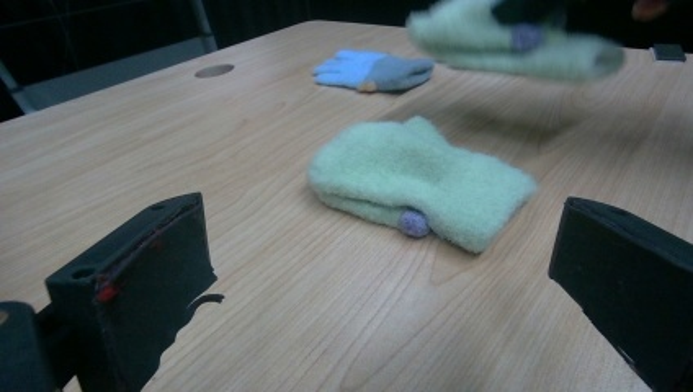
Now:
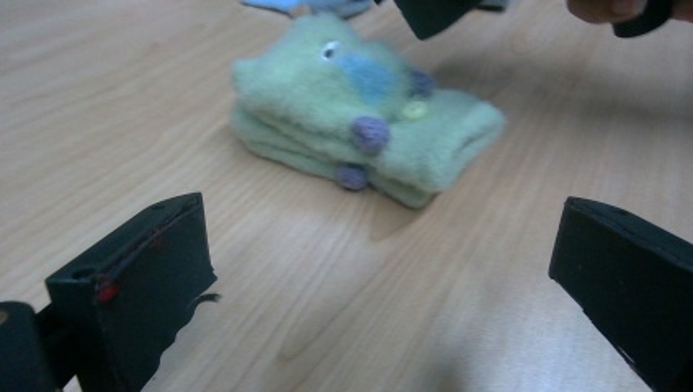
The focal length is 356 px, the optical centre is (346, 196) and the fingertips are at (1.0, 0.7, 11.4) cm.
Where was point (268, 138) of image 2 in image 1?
[339, 191]
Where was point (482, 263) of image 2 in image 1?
[547, 310]
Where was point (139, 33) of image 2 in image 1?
[234, 112]
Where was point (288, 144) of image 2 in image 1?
[355, 196]
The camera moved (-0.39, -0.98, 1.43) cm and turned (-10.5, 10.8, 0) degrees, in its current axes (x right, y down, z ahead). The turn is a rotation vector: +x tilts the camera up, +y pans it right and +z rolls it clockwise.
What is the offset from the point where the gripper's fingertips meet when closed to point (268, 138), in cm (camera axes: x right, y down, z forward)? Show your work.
In image 1: (339, 191)
Lens distortion: small
Without the rotation = (339, 191) rotated by (10.5, -10.8, 0) degrees = (270, 124)
Parallax in y = 124 - 138 = -14 px
Pixels from centre = 124 - 196 = -72 px
Depth = (focal length * move down - pixels from centre * move ahead) / parallax = (356 * (-0.98) - (-72) * 1.43) / (-14) = (-348.88 - (-102.96)) / (-14) = -245.92 / (-14) = 17.6 cm
Right of the camera = (x - centre x) * depth / focal length = (268 - 346) * 17.6 / 356 = -3.9 cm
Down from the camera = (y - centre y) * depth / focal length = (138 - 196) * 17.6 / 356 = -2.9 cm
Offset = (right, down, depth) - fingertips = (-3.9, -2.9, 17.6) - (1.0, 0.7, 11.4) = (-4.9, -3.6, 6.2) cm
Between the fingers? no
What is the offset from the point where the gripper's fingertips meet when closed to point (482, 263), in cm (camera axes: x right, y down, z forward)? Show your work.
In image 1: (547, 310)
Lens distortion: small
Without the rotation = (547, 310) rotated by (10.5, -10.8, 0) degrees = (460, 235)
Parallax in y = 235 - 263 = -28 px
Pixels from centre = 235 - 196 = 39 px
Depth = (focal length * move down - pixels from centre * move ahead) / parallax = (356 * (-0.98) - 39 * 1.43) / (-28) = (-348.88 - 55.77) / (-28) = -404.65 / (-28) = 14.5 cm
Right of the camera = (x - centre x) * depth / focal length = (482 - 346) * 14.5 / 356 = 5.5 cm
Down from the camera = (y - centre y) * depth / focal length = (263 - 196) * 14.5 / 356 = 2.7 cm
Offset = (right, down, depth) - fingertips = (5.5, 2.7, 14.5) - (1.0, 0.7, 11.4) = (4.5, 2.0, 3.1) cm
Between the fingers? no
